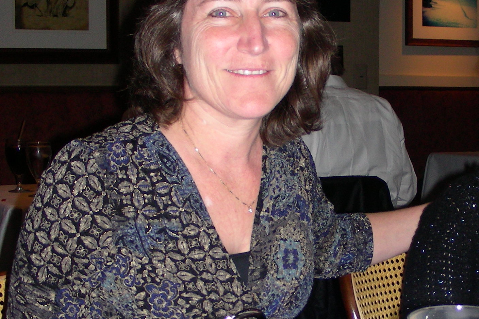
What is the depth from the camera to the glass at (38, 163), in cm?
332.5
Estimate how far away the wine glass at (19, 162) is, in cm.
342.8
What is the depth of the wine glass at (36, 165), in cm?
332.5
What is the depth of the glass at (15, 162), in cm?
342.8
